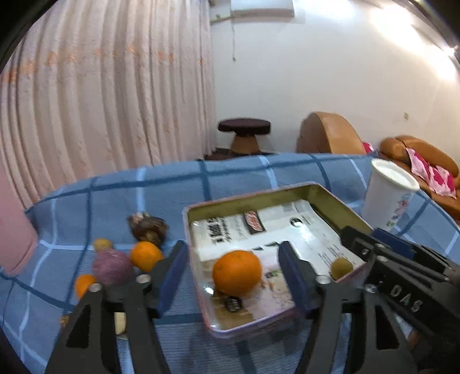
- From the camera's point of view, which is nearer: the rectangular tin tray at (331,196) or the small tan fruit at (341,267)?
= small tan fruit
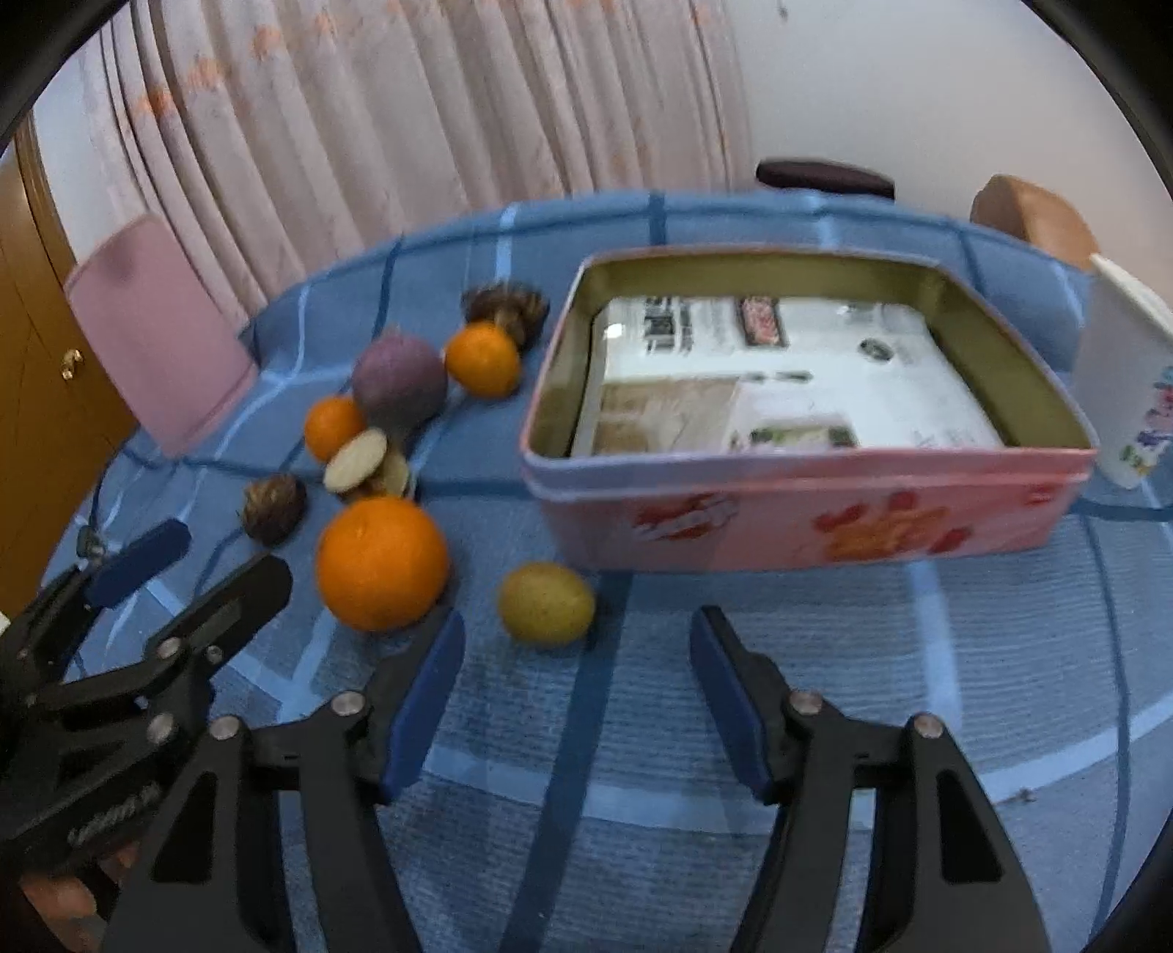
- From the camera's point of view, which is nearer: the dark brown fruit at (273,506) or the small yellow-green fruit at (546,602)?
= small yellow-green fruit
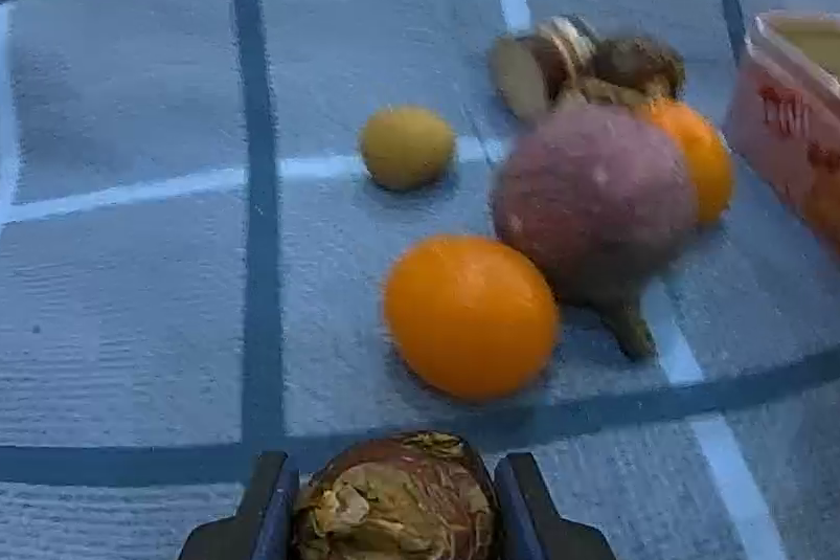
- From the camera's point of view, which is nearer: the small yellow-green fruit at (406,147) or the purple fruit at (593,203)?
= purple fruit
